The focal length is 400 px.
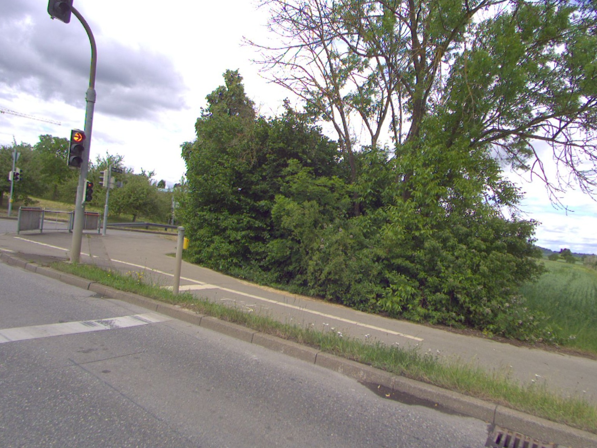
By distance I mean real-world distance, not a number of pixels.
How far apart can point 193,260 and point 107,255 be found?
2759mm

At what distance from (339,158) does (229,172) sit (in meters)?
4.14

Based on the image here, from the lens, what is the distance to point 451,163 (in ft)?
39.8

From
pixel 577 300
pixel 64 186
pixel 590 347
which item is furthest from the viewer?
pixel 64 186

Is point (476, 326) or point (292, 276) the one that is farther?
point (292, 276)

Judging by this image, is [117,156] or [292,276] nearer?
[292,276]

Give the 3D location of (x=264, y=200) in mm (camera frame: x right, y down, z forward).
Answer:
(-1124, -737, 13430)

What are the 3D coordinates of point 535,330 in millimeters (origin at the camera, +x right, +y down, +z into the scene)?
(5832, 2503, 9472)

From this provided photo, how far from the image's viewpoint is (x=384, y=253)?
10205mm

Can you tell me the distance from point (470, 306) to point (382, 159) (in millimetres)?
5946

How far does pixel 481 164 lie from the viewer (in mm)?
11405

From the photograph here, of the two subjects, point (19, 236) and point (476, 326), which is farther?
point (19, 236)

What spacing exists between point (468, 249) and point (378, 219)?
10.8 feet

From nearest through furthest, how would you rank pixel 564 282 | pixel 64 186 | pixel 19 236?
pixel 19 236 → pixel 564 282 → pixel 64 186

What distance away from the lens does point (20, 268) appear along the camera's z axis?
9122 millimetres

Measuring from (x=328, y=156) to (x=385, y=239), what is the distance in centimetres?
609

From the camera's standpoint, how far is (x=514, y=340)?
8.97 m

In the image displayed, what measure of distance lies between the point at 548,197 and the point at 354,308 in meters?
5.28

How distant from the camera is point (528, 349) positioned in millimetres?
8339

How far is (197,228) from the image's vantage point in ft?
48.8

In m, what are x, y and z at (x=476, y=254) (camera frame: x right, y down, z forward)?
(4.44, 0.73, 9.73)

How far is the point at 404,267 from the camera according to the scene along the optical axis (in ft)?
35.4

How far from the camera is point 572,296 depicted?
1902 centimetres
